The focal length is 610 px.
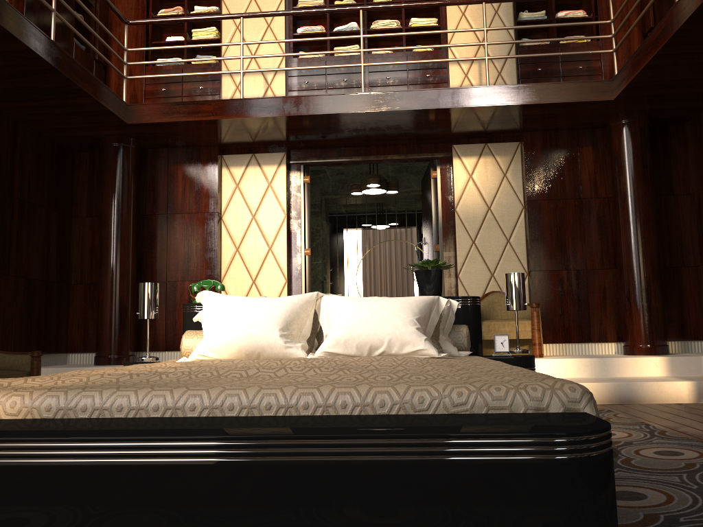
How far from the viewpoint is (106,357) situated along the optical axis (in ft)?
16.2

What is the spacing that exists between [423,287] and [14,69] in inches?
116

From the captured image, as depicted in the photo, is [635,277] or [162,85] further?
[162,85]

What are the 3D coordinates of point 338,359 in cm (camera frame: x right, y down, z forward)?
(-4, 33, 208)

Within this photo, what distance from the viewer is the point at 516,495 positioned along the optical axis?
89 cm

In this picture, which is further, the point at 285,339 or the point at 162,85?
the point at 162,85

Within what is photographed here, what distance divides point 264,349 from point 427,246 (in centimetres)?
378

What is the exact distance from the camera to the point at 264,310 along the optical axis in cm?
241

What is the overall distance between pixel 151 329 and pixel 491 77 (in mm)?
3763

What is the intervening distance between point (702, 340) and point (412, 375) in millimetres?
4604

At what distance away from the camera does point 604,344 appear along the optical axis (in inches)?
199

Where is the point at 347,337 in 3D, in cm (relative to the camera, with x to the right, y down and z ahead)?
(-2, 28, 231)

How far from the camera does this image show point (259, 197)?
550 centimetres

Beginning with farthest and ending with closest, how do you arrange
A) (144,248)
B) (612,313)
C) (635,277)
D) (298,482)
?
1. (144,248)
2. (612,313)
3. (635,277)
4. (298,482)

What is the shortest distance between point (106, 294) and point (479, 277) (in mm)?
3135

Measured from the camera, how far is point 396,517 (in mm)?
897

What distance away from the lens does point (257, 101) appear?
190 inches

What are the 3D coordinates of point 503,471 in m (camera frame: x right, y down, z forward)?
(0.22, 0.30, 0.89)

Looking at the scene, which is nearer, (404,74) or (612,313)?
(612,313)

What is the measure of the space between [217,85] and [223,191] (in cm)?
104

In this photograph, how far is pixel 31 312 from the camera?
4855mm

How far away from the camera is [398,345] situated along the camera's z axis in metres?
2.29

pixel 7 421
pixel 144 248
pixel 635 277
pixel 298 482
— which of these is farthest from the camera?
pixel 144 248
